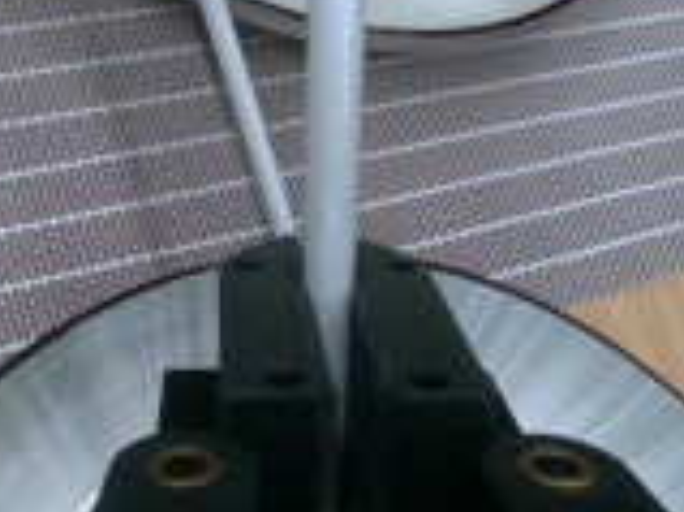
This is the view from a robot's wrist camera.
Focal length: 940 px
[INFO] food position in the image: no food visible
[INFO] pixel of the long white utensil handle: (337, 40)
